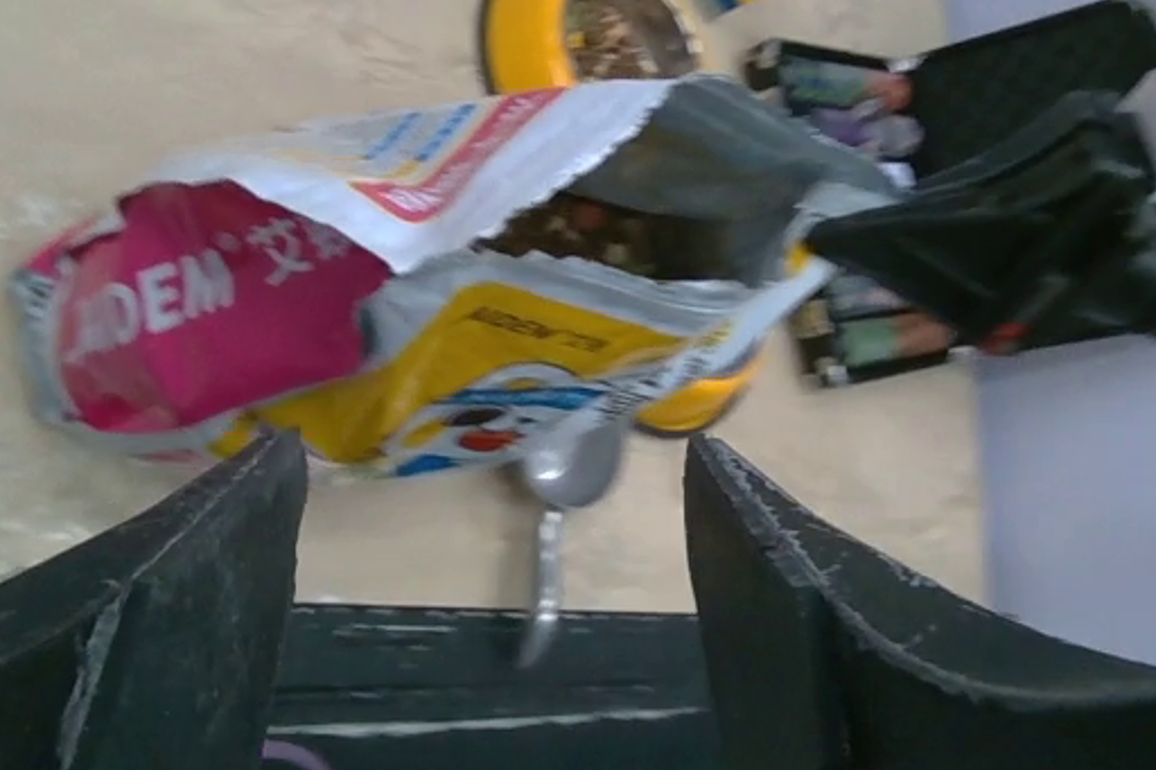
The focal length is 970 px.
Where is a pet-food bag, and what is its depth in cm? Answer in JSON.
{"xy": [421, 285], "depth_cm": 27.4}
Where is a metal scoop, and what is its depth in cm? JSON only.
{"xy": [567, 473], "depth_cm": 61.1}
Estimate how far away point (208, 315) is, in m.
0.342
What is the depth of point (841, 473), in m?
0.817
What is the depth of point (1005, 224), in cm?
39.1
